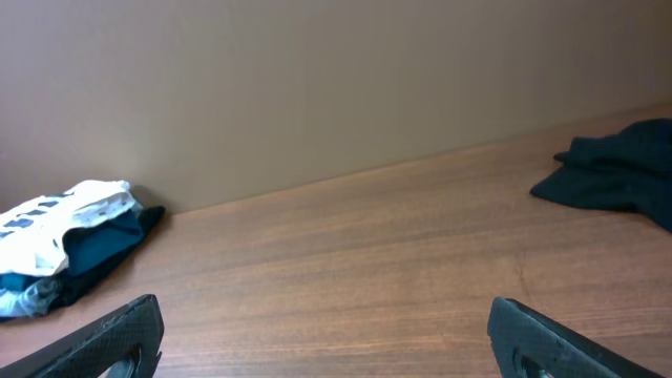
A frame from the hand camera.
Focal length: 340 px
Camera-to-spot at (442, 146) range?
591 mm.
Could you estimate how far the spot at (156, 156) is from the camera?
684 mm.
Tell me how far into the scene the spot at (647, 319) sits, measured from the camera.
248 mm.
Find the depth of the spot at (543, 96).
527 mm.
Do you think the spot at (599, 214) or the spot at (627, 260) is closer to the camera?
The spot at (627, 260).
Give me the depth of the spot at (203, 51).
562 mm.
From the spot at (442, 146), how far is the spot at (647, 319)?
385 mm.
